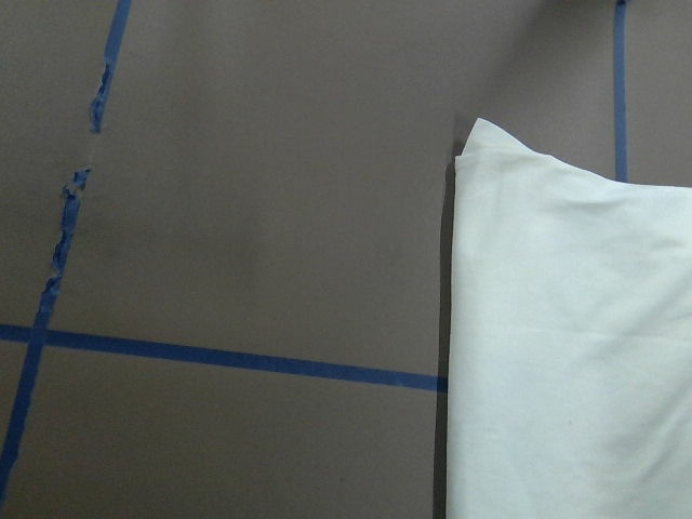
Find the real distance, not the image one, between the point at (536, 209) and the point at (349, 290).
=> 0.157 m.
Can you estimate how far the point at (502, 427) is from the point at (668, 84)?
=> 0.324 m.
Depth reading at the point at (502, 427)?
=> 0.333 m.
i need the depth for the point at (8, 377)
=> 0.308 m.
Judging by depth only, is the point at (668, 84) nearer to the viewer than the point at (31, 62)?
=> No.
